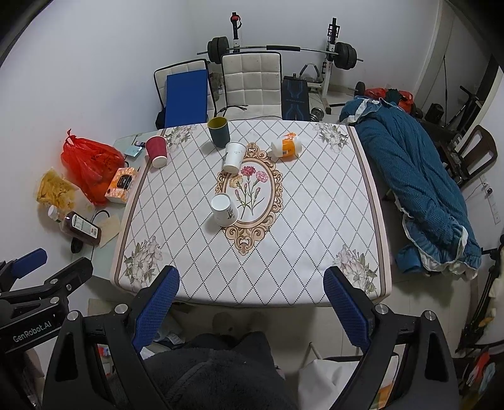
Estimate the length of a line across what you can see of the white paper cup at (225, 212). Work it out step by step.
Real size: about 10.0 cm
Endpoints: (218, 193), (230, 225)
Size in the image = sqrt((230 - 218)^2 + (225 - 193)^2) = 34 px
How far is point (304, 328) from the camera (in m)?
1.03
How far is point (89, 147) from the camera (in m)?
0.54
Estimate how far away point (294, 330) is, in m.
1.03
